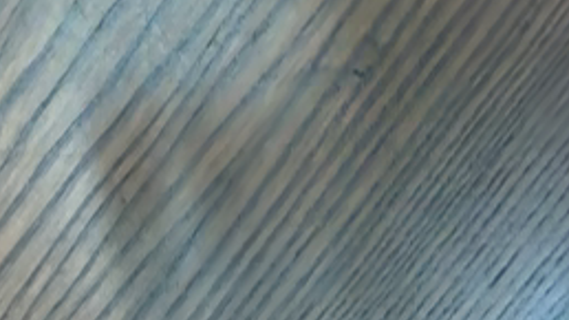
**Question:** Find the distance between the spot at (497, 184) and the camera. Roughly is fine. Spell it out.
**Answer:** Twenty centimetres

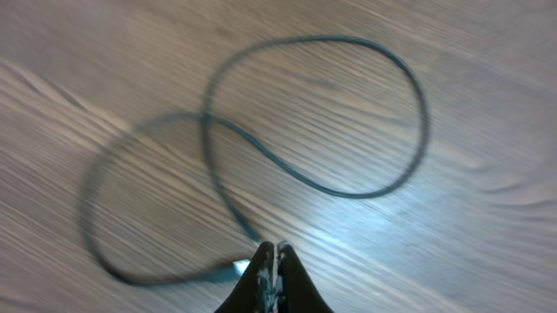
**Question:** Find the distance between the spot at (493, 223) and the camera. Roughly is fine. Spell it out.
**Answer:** Twenty-five centimetres

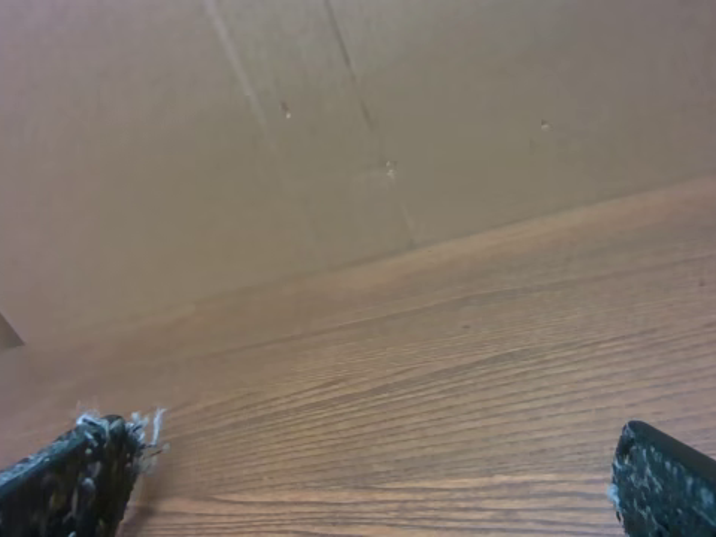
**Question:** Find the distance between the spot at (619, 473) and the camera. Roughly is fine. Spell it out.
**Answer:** Nine centimetres

